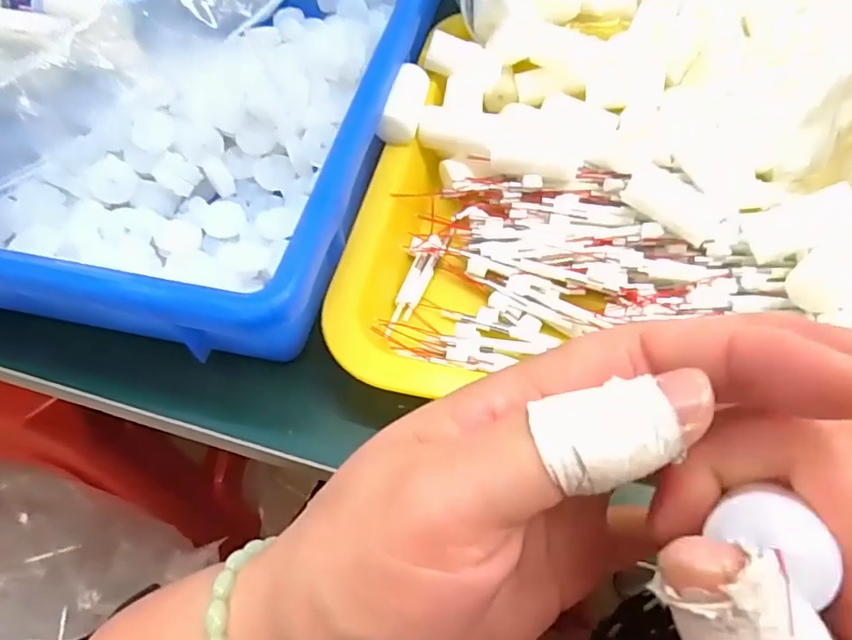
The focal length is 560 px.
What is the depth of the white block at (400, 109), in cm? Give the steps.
Edge pixels: (417, 64), (392, 144)
True size: about 4.2 cm
Apparent size = sqrt((417 - 392)^2 + (144 - 64)^2) = 84 px
Depth = focal length * true size / apparent size = 560 * 4.2 / 84 = 28.0 cm
